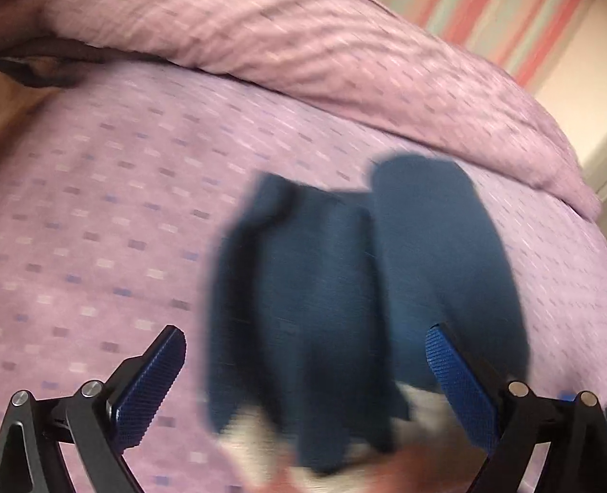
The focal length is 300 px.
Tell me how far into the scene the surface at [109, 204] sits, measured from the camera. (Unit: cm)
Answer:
25.9 cm
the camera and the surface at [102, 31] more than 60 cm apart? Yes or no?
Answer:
No
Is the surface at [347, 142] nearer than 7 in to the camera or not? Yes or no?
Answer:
No
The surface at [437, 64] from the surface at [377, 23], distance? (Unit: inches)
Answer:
6.1 in
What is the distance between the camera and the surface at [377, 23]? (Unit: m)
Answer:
0.424 m
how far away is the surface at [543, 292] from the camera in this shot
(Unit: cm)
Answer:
39.7 cm
